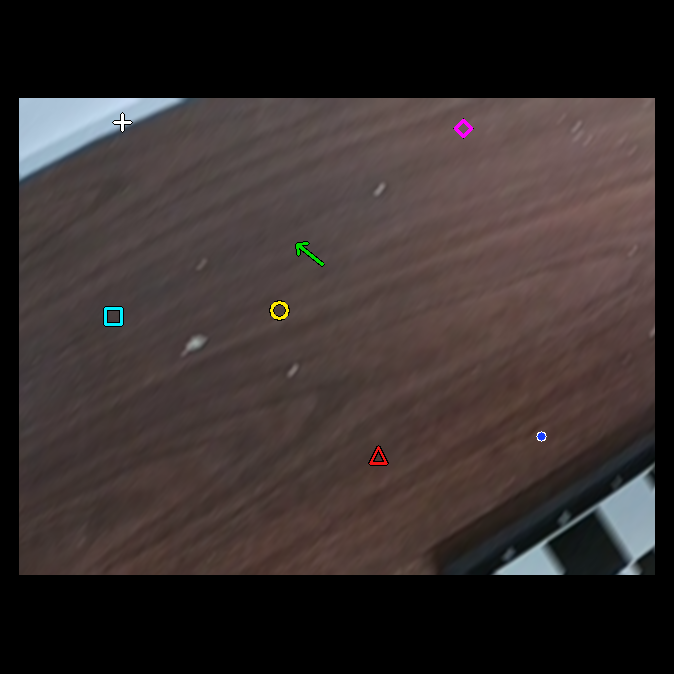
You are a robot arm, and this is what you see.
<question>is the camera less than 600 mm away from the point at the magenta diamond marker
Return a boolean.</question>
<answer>true</answer>
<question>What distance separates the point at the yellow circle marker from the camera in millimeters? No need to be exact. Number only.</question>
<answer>348</answer>
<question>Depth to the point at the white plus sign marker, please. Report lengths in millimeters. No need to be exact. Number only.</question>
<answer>415</answer>
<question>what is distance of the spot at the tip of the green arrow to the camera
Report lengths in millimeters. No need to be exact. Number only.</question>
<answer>365</answer>
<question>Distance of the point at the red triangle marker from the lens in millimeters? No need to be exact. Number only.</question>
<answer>312</answer>
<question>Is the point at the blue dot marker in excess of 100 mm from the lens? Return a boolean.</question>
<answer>true</answer>
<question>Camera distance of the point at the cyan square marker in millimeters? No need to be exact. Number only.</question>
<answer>351</answer>
